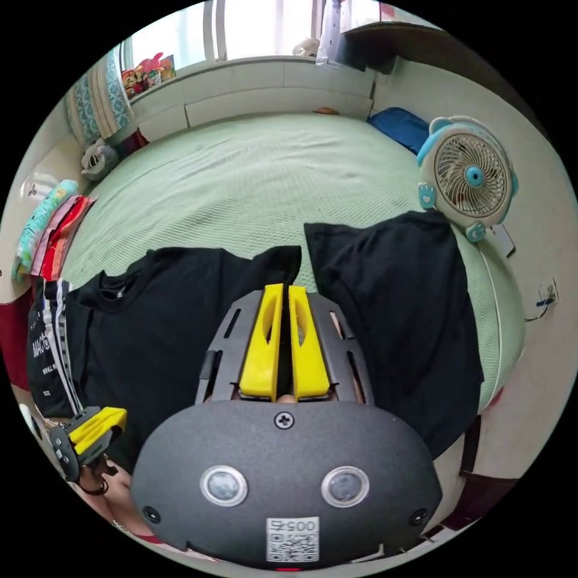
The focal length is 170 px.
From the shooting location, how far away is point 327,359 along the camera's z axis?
2.78 inches

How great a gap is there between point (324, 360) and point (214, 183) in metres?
0.415

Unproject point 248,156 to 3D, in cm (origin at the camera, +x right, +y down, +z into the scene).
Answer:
(-12.3, -39.1, 38.1)

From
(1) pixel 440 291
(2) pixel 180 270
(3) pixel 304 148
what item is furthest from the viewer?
(3) pixel 304 148

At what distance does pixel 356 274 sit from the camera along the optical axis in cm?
17.5

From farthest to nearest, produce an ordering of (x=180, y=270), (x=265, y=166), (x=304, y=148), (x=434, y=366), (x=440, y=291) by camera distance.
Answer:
(x=304, y=148) > (x=265, y=166) > (x=180, y=270) > (x=440, y=291) > (x=434, y=366)

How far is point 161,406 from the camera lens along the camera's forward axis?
0.156 metres

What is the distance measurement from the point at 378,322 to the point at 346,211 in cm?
20.8

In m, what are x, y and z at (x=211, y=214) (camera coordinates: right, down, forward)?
(-0.147, -0.145, 0.272)

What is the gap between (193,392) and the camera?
16.7 cm

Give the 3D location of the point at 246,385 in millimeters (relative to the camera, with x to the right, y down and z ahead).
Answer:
(-18, 37, 61)

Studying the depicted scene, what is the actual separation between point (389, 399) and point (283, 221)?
279 millimetres

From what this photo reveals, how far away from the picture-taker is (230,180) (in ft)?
1.034

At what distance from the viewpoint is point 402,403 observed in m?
0.135

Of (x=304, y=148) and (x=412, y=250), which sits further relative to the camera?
(x=304, y=148)

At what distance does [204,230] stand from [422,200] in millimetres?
479

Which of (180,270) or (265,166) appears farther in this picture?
(265,166)

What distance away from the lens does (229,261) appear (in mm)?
228

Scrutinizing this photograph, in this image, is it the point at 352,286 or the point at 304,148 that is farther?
the point at 304,148

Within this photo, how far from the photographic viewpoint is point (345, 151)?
398 millimetres

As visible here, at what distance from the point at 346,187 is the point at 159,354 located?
444 mm

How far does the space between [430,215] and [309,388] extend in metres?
0.317

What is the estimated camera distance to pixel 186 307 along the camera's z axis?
0.203 metres
